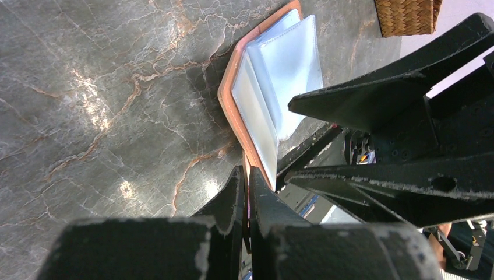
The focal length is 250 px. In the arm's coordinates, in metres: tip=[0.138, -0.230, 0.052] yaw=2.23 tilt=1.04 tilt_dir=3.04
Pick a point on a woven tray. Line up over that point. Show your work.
Woven tray: pixel (407, 17)
Spot straight below the gripper: (198, 158)
Offset right in the image ≈ 0.391 m
Offset up in the image ≈ 0.162 m
Image right, in the arm's axes = (cos(yaw), sin(yaw)) = (cos(2.23), sin(2.23)) = (-0.612, 0.790)
Image up, in the arm's axes = (-sin(yaw), cos(yaw)) = (-0.790, -0.612)
Move = offset right × image right + offset up × image up = 0.391 × (-0.612, 0.790) + 0.162 × (-0.790, -0.612) = (-0.367, 0.210) m
New position = tip + move = (0.138, -0.230) + (-0.367, 0.210) = (-0.229, -0.020) m
Length of the move = √((-0.367)² + 0.210²) = 0.423 m
Lined up before the move (within 0.02 m)? 0.423 ≥ 0.02, so no
